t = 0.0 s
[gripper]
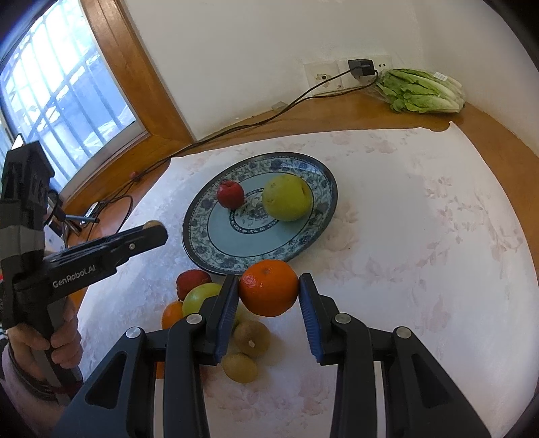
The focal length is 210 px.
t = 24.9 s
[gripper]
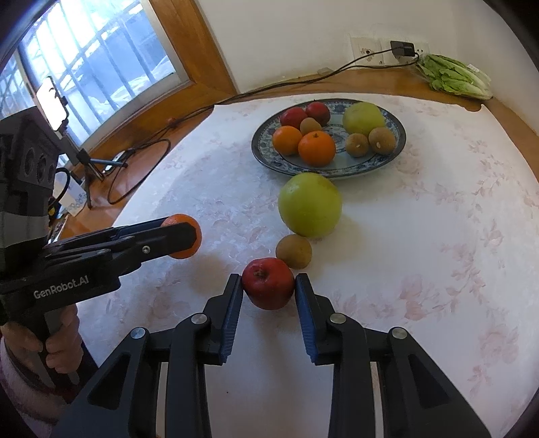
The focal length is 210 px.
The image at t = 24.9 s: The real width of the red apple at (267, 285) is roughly 2.9 centimeters.
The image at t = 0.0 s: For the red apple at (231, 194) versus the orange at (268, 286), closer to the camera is the orange.
